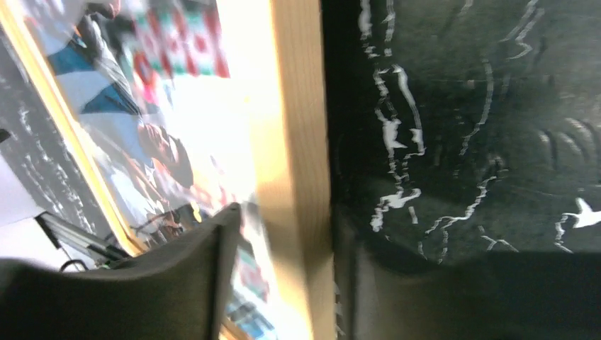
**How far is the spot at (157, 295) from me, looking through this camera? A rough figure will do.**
6 cm

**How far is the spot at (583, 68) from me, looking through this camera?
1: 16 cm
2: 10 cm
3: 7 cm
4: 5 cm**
2

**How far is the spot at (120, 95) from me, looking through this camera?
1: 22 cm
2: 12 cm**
1

